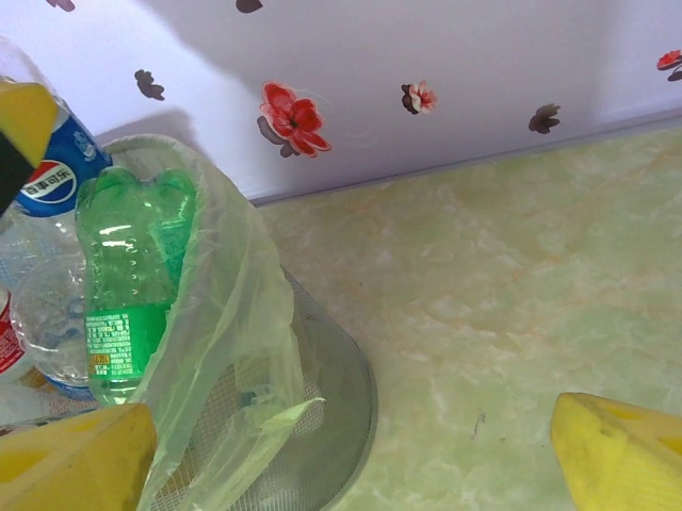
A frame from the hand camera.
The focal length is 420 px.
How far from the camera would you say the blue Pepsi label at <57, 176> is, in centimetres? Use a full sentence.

The blue Pepsi label at <57, 176> appears at a camera distance of 21.6 centimetres.

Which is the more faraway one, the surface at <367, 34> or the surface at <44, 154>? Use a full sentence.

Between the surface at <367, 34> and the surface at <44, 154>, the more distant from the lens is the surface at <367, 34>.

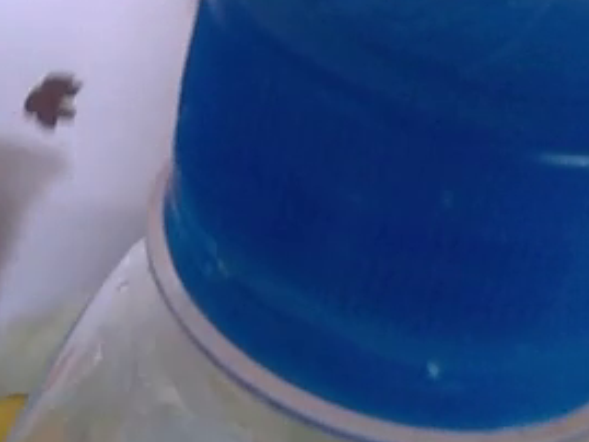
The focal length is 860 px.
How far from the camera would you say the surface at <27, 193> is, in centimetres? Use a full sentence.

The surface at <27, 193> appears at a camera distance of 58.3 centimetres.

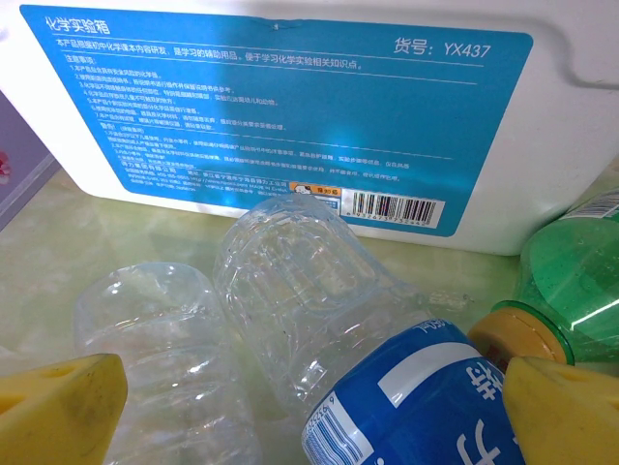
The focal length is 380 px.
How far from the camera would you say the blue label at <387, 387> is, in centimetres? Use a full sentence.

The blue label at <387, 387> appears at a camera distance of 10.0 centimetres.

